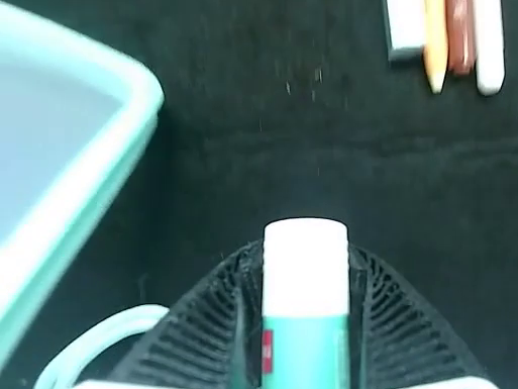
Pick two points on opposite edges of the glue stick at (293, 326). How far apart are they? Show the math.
Physical size ≈ 2.1 cm
Edges: (263, 326), (348, 326)
Apparent size = 348 - 263 = 85 px
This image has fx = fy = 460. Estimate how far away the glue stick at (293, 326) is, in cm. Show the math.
Depth = focal length × physical size / apparent size = 460 × 2.1 / 85 = 11.4 cm
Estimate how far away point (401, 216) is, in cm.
23.2
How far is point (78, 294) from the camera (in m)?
0.232
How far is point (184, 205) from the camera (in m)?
0.236
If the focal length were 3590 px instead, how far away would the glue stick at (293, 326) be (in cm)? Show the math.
Depth = focal length × physical size / apparent size = 3590 × 2.1 / 85 = 88.7 cm
